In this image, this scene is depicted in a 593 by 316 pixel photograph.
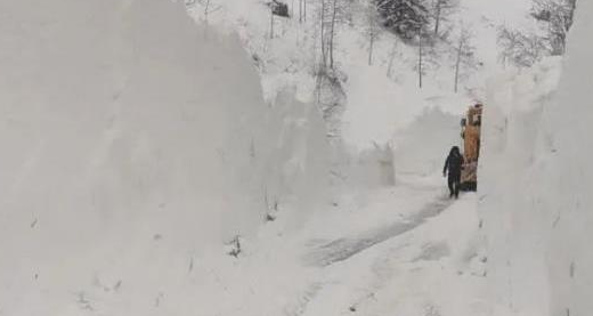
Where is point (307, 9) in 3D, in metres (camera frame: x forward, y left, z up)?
(52.63, -0.76, 10.84)

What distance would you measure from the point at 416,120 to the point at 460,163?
15.7 meters

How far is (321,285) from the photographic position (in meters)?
10.3

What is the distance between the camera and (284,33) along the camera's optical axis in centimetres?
4628

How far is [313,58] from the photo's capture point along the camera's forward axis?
4271cm

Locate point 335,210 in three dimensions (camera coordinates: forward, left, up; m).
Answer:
(18.05, -1.00, -1.35)

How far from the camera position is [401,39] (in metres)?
52.4

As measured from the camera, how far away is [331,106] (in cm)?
3764

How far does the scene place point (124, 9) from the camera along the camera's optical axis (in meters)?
10.7

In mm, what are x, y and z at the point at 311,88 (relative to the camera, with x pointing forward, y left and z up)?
(20663, -436, 2005)

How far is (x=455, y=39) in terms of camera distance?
58.0 metres

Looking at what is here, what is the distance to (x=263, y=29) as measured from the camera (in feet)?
150

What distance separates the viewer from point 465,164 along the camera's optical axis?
21.1 m
